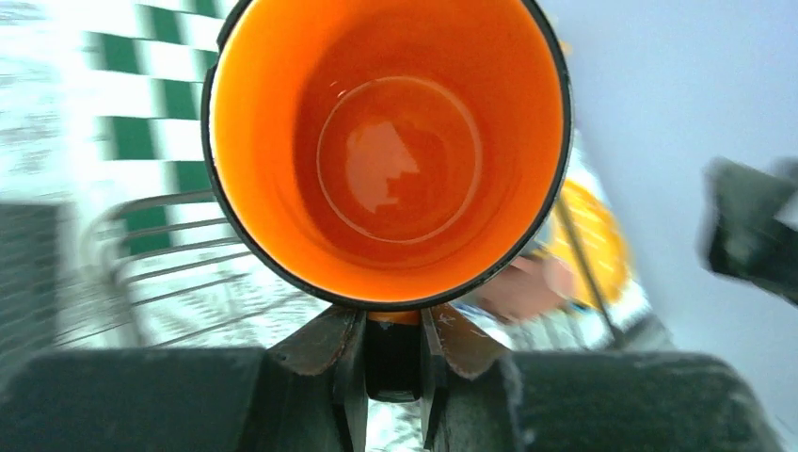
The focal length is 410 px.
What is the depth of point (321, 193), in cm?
13.9
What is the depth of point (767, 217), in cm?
24.0
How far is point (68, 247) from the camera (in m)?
0.261
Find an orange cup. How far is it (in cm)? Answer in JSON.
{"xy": [386, 104], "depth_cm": 14.0}
